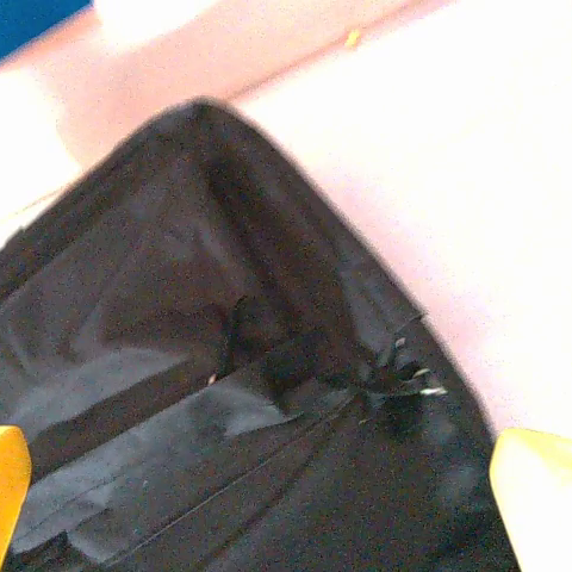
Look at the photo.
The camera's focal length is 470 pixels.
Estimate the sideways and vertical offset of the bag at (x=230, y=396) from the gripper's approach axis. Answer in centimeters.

left: 1.5 cm / down: 8.8 cm

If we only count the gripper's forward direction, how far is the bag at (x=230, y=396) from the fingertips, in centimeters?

12.3 cm

